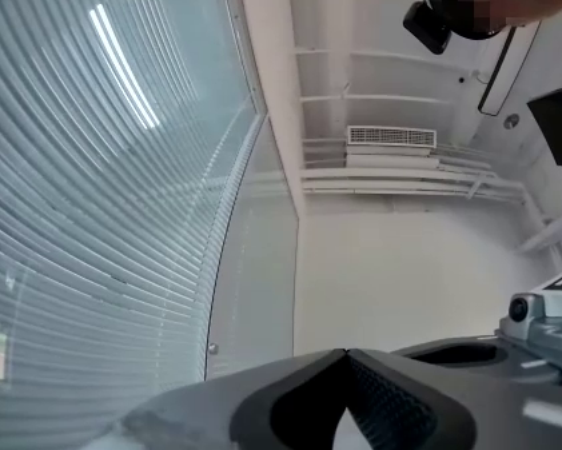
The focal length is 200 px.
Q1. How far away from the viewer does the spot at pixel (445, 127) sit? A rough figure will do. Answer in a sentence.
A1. The depth at the spot at pixel (445, 127) is 1.5 m.

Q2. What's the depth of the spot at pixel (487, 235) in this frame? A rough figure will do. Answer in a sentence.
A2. The range from the camera to the spot at pixel (487, 235) is 1.5 m.

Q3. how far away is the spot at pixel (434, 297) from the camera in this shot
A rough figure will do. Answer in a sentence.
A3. The depth at the spot at pixel (434, 297) is 1.4 m.

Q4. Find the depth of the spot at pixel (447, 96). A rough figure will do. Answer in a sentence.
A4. Seen from the camera, the spot at pixel (447, 96) lies at a depth of 1.2 m.

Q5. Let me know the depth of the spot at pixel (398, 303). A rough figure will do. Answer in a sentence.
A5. The spot at pixel (398, 303) lies at roughly 1.5 m from the camera.

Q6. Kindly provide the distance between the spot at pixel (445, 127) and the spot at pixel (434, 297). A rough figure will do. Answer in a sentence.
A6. The real-world distance between the spot at pixel (445, 127) and the spot at pixel (434, 297) is approximately 1.7 m.

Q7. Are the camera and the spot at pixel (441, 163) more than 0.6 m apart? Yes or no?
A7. Yes.

